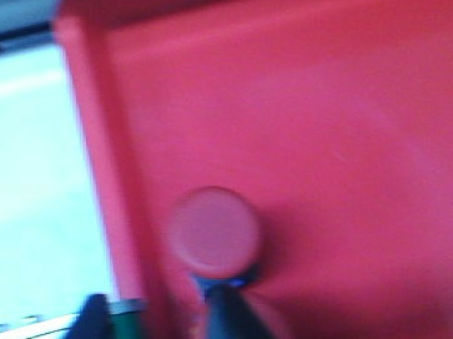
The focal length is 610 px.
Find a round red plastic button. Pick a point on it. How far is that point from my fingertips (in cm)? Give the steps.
Where the fingertips would meet: pixel (173, 338), depth: about 11.7 cm
Round red plastic button: pixel (216, 229), depth: about 24.1 cm
Ahead = object depth - fingertip depth = 24.1 - 11.7 = 12.4 cm
Right of the fingertips: about 2.0 cm
Down from the fingertips: about -0.8 cm
Straight-line distance = sqrt(ahead^2 + right^2 + down^2) = sqrt(12.4^2 + 2.0^2 + (-0.8)^2) = 12.6 cm
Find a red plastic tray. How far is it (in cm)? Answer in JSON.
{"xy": [361, 96], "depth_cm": 33.5}
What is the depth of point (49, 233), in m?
0.33
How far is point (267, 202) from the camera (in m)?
0.32
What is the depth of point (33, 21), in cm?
35.5
